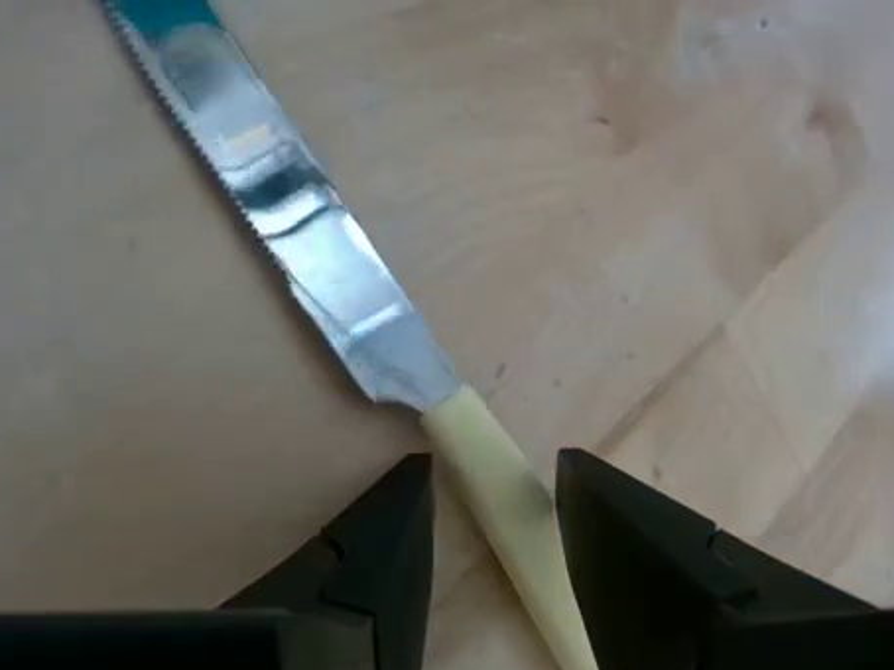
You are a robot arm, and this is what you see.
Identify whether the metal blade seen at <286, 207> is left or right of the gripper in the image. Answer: left
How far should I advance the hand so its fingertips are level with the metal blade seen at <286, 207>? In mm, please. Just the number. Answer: 7
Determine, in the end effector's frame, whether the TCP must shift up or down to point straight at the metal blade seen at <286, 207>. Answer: up
